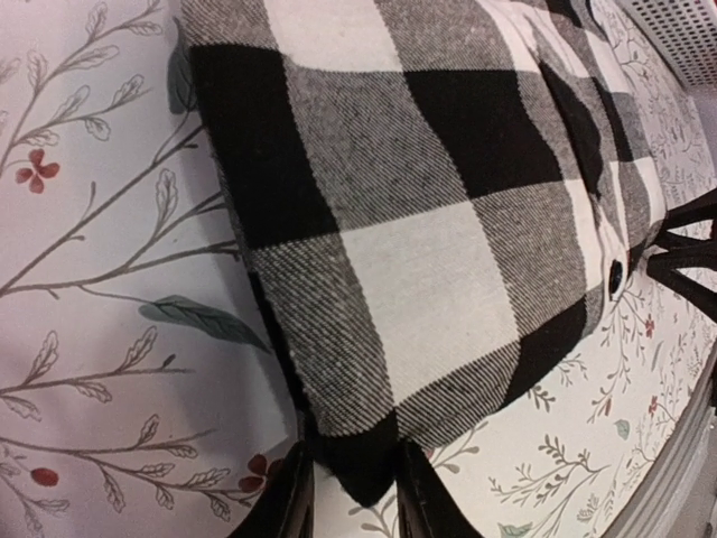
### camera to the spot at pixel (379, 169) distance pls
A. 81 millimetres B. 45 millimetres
A. 81 millimetres

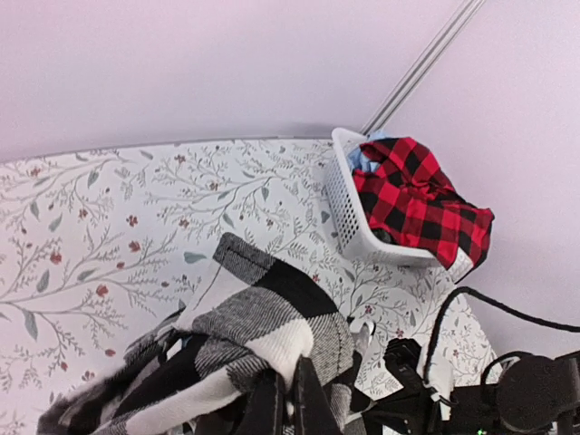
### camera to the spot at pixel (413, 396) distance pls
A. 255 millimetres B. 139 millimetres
A. 255 millimetres

